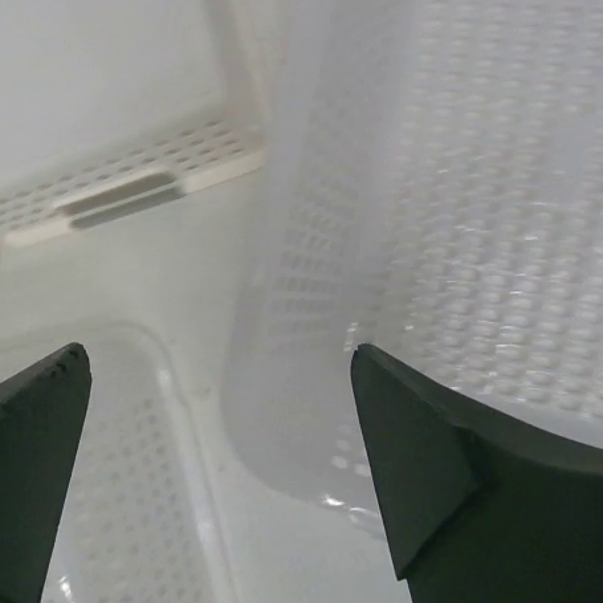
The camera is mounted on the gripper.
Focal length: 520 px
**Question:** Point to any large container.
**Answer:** (x=131, y=504)

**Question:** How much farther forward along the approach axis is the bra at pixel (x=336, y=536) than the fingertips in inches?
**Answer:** I can't see the bra here.

